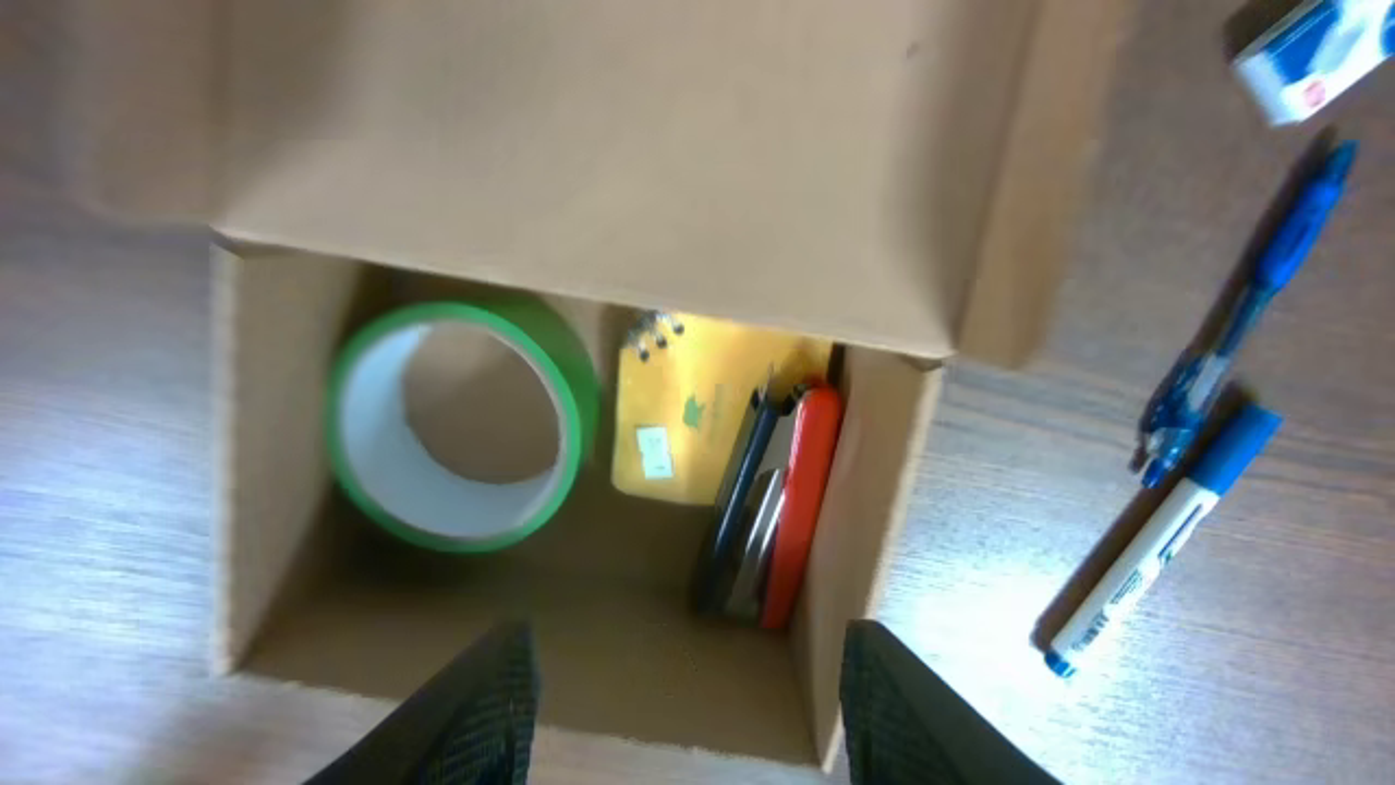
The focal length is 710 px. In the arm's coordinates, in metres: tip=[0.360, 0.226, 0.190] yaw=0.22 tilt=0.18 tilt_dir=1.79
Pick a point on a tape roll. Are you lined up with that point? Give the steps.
Tape roll: pixel (452, 513)
Where the gripper would land: (694, 368)
Offset right in the image ≈ -0.092 m
Offset up in the image ≈ -0.053 m
Image right, in the arm's axes = (cos(yaw), sin(yaw)) = (cos(0.22), sin(0.22)) = (0.976, 0.218)
Image up, in the arm's axes = (-sin(yaw), cos(yaw)) = (-0.218, 0.976)
Move = offset right × image right + offset up × image up = -0.092 × (0.976, 0.218) + (-0.053) × (-0.218, 0.976) = (-0.078, -0.072) m
New position = tip + move = (0.360, 0.226) + (-0.078, -0.072) = (0.282, 0.154) m
Length of the move = √((-0.078)² + (-0.072)²) = 0.106 m
Lined up (within 0.02 m)? 0.106 ≥ 0.02, so no
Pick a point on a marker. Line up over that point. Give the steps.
Marker: pixel (1252, 426)
Where the gripper would land: (694, 368)
Offset right in the image ≈ 0.225 m
Offset up in the image ≈ -0.024 m
Image right, in the arm's axes = (cos(yaw), sin(yaw)) = (cos(0.22), sin(0.22)) = (0.976, 0.218)
Image up, in the arm's axes = (-sin(yaw), cos(yaw)) = (-0.218, 0.976)
Move = offset right × image right + offset up × image up = 0.225 × (0.976, 0.218) + (-0.024) × (-0.218, 0.976) = (0.225, 0.026) m
New position = tip + move = (0.360, 0.226) + (0.225, 0.026) = (0.585, 0.252) m
Length of the move = √(0.225² + 0.026²) = 0.226 m
Lined up before the move (within 0.02 m)? 0.226 ≥ 0.02, so no
